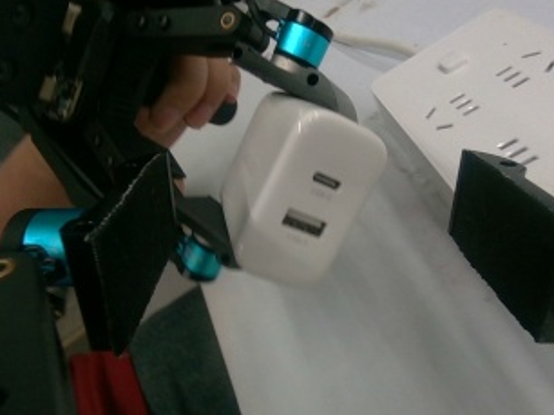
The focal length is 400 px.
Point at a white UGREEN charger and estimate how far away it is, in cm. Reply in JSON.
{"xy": [310, 158], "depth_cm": 10.3}
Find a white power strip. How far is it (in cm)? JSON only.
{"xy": [504, 93], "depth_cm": 18.7}
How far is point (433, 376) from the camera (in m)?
0.158
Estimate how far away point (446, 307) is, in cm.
17.1
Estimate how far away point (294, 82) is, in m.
0.118
